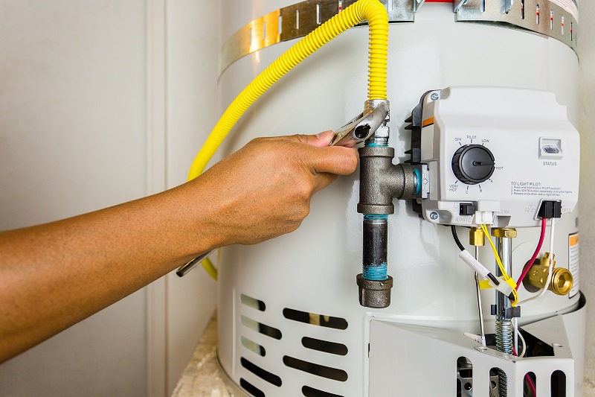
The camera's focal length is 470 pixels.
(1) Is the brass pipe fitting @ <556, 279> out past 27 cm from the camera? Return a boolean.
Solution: true
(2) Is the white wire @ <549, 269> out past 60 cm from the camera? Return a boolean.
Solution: false
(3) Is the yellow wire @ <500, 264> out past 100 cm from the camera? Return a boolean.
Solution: false
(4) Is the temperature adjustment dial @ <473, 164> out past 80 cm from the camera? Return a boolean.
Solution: false
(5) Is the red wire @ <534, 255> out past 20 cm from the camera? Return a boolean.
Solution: true
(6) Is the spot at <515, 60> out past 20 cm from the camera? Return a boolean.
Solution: true
